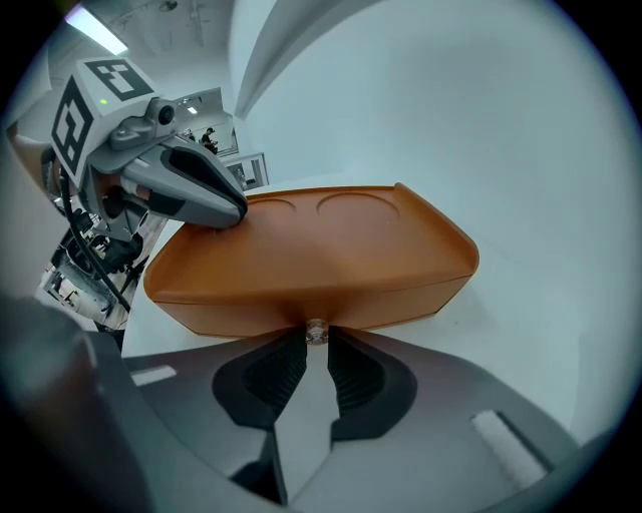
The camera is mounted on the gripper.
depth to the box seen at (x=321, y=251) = 0.11 m
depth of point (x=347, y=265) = 0.10 m
